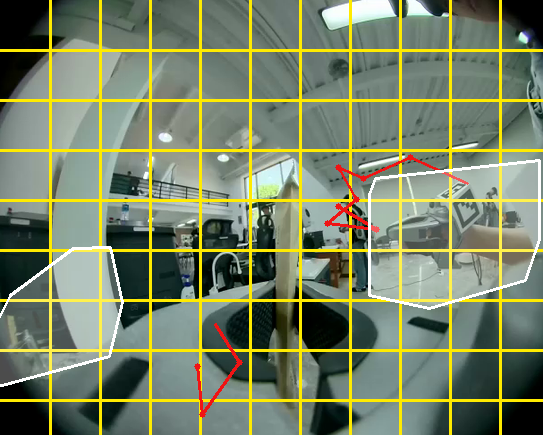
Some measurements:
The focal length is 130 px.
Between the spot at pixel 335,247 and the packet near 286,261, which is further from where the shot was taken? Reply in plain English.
The spot at pixel 335,247 is farther.
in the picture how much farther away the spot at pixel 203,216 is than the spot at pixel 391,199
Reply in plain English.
By about 2.93 m.
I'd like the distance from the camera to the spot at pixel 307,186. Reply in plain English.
Roughly 5.17 m.
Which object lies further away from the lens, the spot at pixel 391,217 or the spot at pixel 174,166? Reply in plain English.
The spot at pixel 174,166 lies farther out.
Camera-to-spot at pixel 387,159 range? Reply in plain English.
It's roughly 2.47 m from the lens.
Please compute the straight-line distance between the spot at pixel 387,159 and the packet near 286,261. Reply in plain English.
~3.94 m
